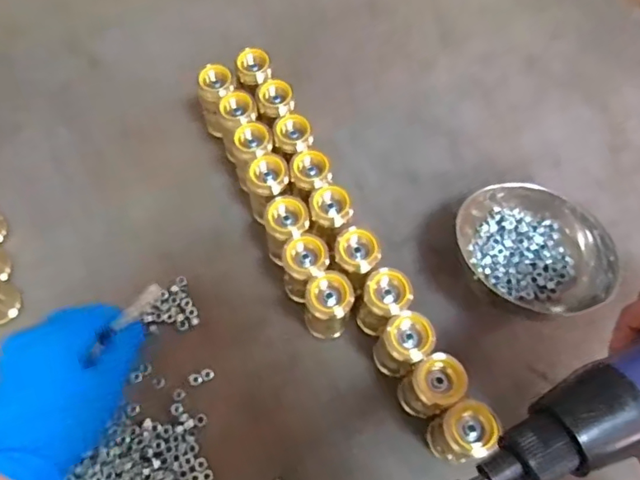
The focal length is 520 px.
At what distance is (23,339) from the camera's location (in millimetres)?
288

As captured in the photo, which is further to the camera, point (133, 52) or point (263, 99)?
point (133, 52)

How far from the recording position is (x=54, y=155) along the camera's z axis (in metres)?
0.429

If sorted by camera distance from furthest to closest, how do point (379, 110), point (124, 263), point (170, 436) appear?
point (379, 110) > point (124, 263) > point (170, 436)

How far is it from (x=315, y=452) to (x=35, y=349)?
0.618 feet

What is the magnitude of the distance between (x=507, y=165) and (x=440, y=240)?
93mm

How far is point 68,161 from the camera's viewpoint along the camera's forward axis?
16.89 inches

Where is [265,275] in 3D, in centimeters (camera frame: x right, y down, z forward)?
(-4.2, 2.8, 40.7)

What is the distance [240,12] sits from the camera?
49.2cm

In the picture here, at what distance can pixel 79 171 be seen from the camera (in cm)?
42.7

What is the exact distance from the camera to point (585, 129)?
456 mm

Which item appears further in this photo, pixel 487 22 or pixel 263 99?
pixel 487 22

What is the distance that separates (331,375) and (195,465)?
110 mm

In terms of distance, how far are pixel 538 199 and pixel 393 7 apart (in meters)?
0.223

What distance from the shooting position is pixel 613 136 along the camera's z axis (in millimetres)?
456

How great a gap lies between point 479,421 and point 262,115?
266mm

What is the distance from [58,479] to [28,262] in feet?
0.670

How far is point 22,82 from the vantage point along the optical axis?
1.469ft

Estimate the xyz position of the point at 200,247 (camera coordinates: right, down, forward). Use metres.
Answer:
(-0.095, 0.006, 0.411)

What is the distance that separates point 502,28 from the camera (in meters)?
0.493

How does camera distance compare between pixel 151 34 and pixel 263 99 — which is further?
pixel 151 34

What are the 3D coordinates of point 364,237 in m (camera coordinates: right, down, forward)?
(0.030, -0.001, 0.361)

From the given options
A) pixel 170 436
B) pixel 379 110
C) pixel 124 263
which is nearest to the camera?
pixel 170 436
